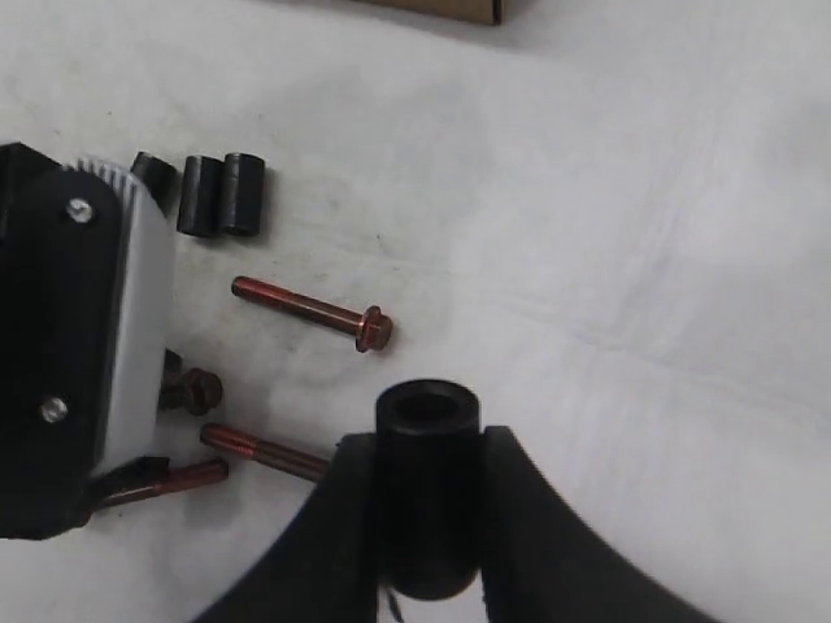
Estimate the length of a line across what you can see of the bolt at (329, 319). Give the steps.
Real span ~ 6.6 cm
Edges: (249, 301), (390, 334)
Apparent span = sqrt((390 - 249)**2 + (334 - 301)**2) = 145 px
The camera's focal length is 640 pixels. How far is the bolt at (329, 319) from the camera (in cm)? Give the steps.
Depth = focal length * real span / apparent span = 640 * 6.6 / 145 = 29.1 cm
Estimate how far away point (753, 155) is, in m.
0.258
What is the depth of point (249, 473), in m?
0.284
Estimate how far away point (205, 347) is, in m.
0.293
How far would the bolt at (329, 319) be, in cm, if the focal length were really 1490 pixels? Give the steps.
Depth = focal length * real span / apparent span = 1490 * 6.6 / 145 = 67.8 cm
